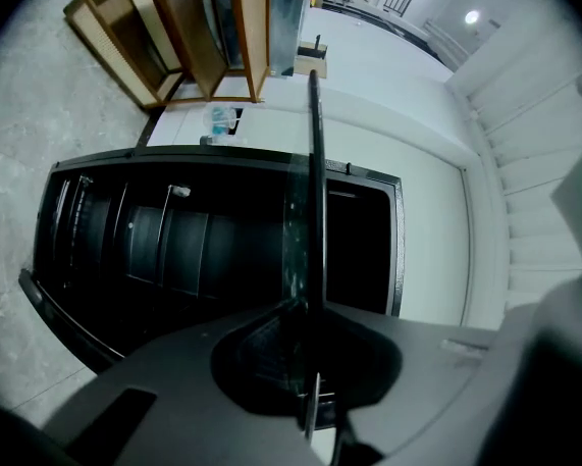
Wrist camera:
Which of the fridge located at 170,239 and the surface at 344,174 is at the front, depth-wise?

the surface at 344,174

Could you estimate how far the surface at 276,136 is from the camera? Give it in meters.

roughly 0.794 meters

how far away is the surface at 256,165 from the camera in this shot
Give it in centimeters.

roughly 21.0 centimeters

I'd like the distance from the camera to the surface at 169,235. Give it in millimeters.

roughly 449 millimeters

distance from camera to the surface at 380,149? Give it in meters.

roughly 0.876 meters

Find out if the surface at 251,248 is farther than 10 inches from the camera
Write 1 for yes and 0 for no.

1

